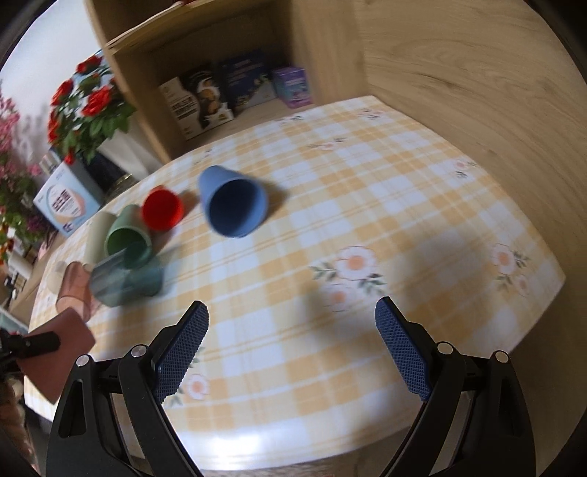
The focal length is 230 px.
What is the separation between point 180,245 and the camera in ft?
0.951

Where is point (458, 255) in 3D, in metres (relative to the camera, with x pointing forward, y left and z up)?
(0.181, -0.169, -0.012)

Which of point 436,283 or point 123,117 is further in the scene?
point 123,117

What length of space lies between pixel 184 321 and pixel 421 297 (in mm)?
183

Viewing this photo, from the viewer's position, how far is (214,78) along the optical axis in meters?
0.522

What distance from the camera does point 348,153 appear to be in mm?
324

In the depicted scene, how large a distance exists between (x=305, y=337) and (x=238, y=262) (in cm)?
11.3

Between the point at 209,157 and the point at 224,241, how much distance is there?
268 mm

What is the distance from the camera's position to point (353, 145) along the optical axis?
336mm

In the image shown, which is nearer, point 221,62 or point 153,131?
point 153,131

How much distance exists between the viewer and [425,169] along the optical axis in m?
0.264

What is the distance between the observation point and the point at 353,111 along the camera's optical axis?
16.73 inches

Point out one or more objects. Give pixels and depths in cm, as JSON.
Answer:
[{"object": "table", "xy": [367, 206], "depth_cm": 24.9}]

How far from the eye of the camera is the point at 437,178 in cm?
24.9

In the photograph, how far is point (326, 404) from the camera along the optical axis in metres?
0.141

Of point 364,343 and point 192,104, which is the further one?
point 192,104

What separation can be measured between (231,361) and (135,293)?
151 millimetres

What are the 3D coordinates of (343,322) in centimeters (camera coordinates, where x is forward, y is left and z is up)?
(17.9, -4.5, -6.6)
